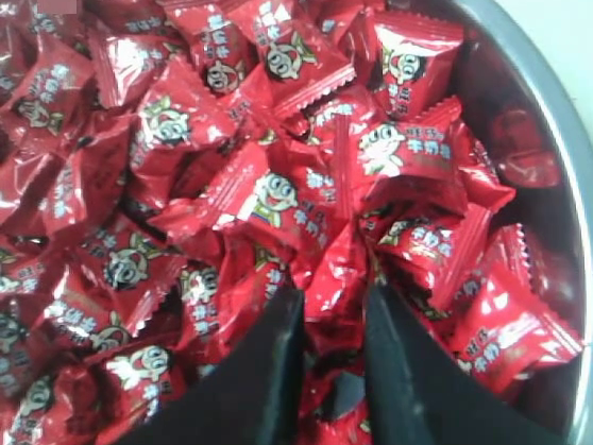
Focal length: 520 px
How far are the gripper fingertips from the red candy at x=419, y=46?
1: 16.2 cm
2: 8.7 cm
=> 2
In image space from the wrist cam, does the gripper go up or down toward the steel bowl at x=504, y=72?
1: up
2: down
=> 1
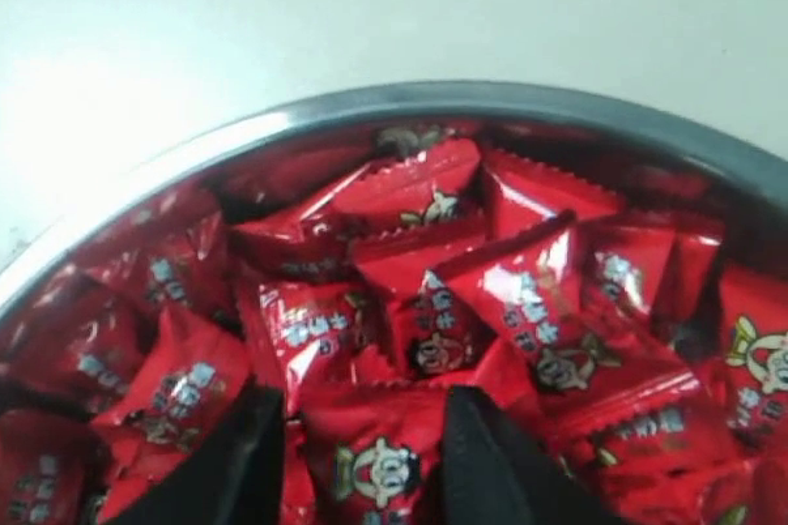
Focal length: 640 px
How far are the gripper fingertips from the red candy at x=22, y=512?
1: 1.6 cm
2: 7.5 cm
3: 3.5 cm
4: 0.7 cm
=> 2
